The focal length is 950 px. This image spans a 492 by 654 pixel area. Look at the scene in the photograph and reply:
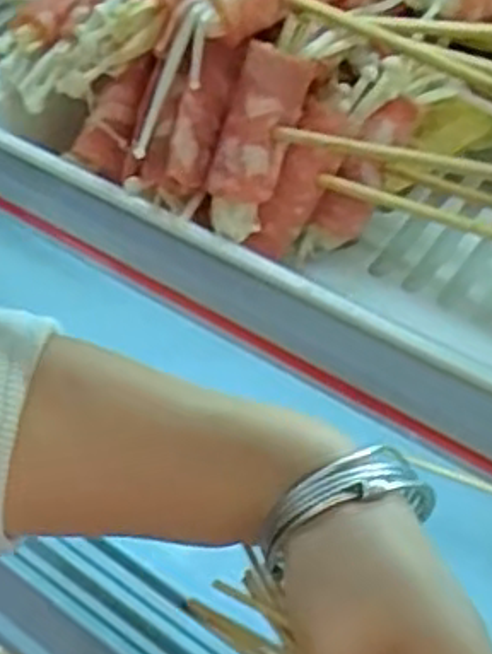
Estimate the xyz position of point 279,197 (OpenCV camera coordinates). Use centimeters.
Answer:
(0.9, -3.9, 29.1)

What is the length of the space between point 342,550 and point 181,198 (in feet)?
0.416

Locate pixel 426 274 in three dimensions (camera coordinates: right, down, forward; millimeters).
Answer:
(57, -17, 316)

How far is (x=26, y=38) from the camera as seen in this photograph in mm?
320

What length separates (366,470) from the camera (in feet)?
1.101

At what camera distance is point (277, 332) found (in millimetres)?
310

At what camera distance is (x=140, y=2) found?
0.271 metres

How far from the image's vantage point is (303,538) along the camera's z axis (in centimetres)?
32.4

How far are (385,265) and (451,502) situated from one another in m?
0.217

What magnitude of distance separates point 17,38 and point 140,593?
10.89 inches

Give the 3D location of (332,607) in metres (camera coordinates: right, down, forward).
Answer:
(0.027, 0.090, 0.310)

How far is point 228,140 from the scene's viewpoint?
278 millimetres

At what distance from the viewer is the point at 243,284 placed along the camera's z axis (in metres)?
0.300

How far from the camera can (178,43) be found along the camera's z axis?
0.267 metres

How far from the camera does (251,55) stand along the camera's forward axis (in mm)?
271
